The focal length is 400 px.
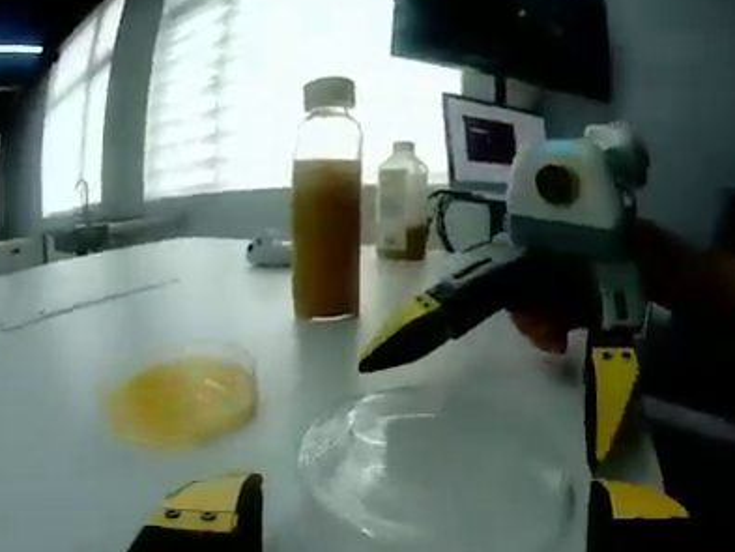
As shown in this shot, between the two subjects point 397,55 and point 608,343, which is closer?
point 608,343

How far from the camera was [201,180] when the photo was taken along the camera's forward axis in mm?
1810

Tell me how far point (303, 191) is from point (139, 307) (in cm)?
25.4

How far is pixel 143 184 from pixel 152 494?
2373 mm

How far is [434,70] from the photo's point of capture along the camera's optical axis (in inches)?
48.38

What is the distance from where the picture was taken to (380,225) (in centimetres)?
73.6

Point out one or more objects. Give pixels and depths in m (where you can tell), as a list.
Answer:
- clear Petri dish lid (440, 472)
- monitor (500, 14): 0.797 m
- laptop (489, 145): 0.938 m
- smaller bottle (403, 201): 0.708 m

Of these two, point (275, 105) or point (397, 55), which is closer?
point (397, 55)

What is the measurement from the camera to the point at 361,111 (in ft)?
4.524

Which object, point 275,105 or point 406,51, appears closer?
point 406,51

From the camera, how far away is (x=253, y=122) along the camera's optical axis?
1.618 metres

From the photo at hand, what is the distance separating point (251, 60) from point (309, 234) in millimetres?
1624

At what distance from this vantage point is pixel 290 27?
4.808ft

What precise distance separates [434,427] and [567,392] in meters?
0.096

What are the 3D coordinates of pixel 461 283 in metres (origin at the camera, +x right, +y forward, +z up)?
(0.052, 0.219, -0.004)

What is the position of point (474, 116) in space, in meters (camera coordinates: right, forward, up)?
(0.256, 0.921, 0.406)

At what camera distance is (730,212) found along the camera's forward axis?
2.550ft

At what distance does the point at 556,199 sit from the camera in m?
0.197
